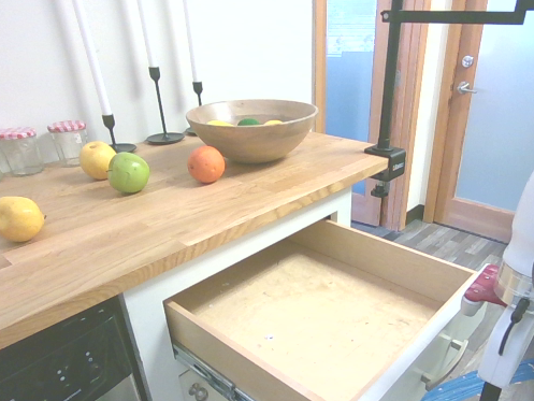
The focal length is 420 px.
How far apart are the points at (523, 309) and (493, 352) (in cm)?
5.9
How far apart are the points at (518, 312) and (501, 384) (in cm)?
8.5
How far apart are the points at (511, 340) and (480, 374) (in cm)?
5.9
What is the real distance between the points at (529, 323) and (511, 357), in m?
0.047
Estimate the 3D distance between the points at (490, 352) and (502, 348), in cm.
1.9
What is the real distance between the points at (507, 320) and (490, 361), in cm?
5.1
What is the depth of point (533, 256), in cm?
46.8
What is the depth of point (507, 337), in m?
0.451
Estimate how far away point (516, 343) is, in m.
0.460
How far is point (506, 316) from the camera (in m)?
0.488
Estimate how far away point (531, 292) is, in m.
0.478
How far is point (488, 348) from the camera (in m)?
0.477
